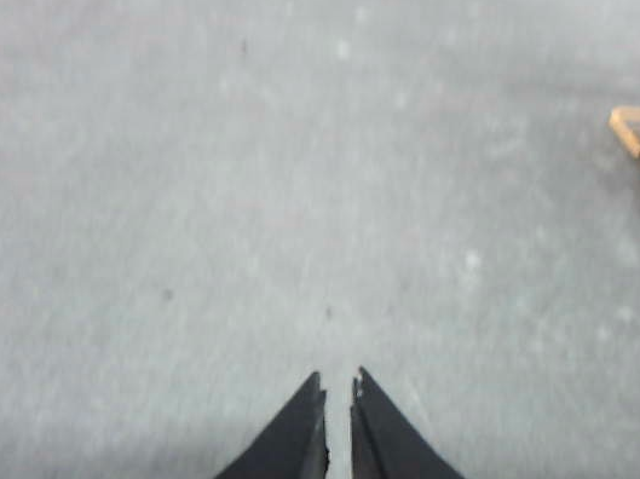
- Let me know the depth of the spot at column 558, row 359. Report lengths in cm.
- It's 24.4 cm away.
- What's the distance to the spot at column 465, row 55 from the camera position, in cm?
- 46.6 cm from the camera.
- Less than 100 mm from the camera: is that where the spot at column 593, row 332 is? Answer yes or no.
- No.
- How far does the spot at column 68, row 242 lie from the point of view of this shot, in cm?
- 27.3 cm.
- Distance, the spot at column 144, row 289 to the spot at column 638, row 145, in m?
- Best guess: 0.337 m.
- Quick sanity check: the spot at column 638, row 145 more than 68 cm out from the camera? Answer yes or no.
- No.
